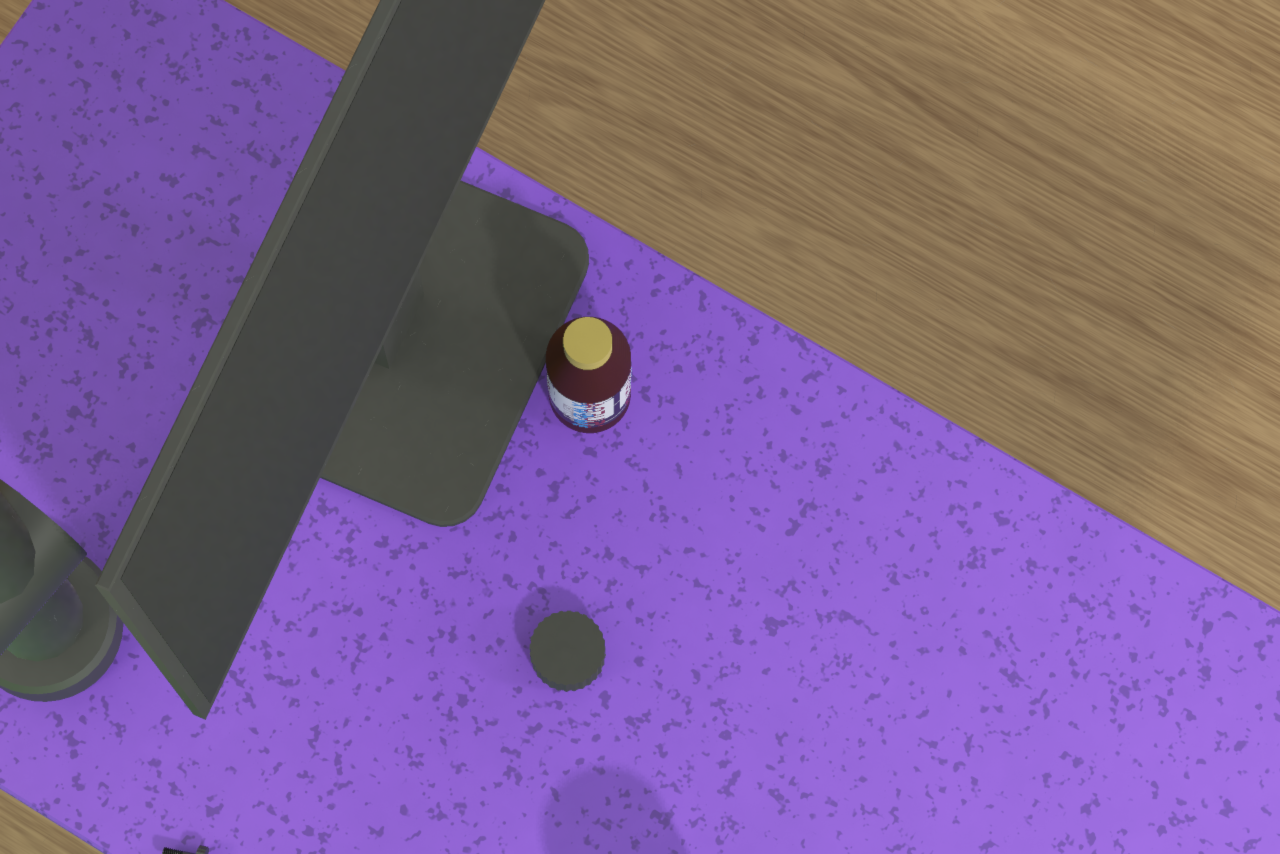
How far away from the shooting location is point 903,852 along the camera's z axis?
197.7 cm

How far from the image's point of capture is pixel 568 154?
9.979 ft

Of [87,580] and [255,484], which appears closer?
[255,484]

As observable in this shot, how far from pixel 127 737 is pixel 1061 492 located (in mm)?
618

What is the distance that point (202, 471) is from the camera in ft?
5.292

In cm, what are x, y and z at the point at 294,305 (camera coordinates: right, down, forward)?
(-18.2, -6.4, 166.3)

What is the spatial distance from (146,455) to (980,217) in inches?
47.20

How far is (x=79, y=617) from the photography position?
6.448 ft

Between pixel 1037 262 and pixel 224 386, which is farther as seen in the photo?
pixel 1037 262

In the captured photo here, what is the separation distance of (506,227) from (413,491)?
18.8 centimetres

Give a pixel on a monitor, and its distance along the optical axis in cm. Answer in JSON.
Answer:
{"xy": [333, 330], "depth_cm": 178.3}

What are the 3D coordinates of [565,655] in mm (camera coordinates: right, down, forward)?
(-47, 144, 1985)

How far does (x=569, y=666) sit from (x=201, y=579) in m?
0.340

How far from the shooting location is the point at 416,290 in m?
2.028

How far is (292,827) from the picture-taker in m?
1.979

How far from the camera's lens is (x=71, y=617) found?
1.942m

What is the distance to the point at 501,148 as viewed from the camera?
9.984ft

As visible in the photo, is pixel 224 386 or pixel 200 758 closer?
pixel 224 386
